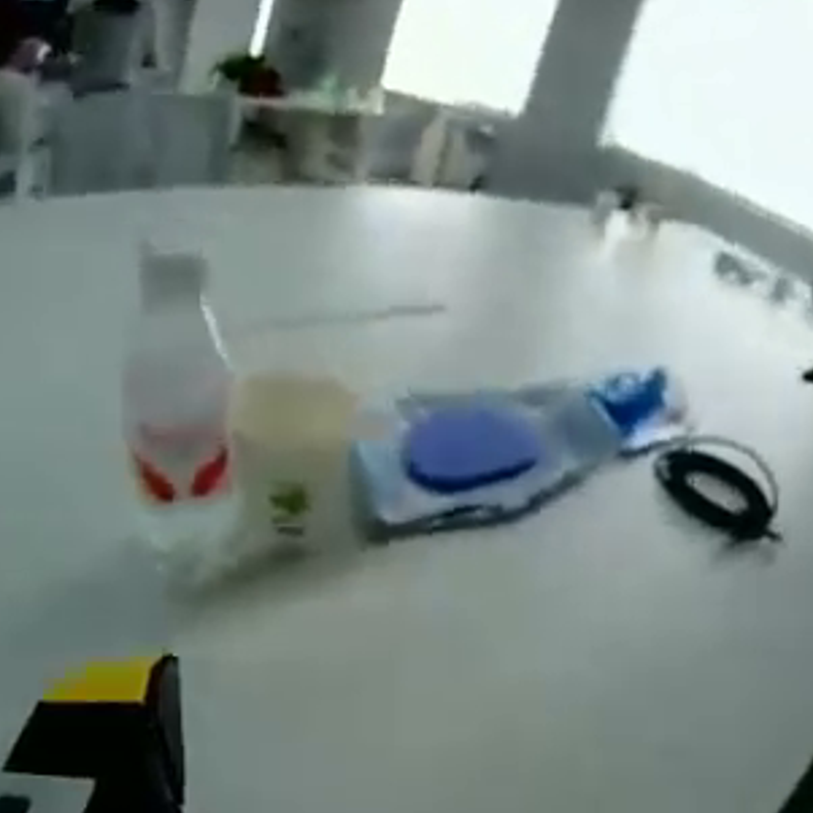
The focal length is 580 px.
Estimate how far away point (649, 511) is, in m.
0.437
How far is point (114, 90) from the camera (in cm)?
183.3
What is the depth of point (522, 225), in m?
1.163
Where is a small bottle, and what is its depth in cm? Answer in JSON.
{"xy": [176, 384], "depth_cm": 21.5}
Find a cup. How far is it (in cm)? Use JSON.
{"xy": [290, 422], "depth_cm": 28.9}
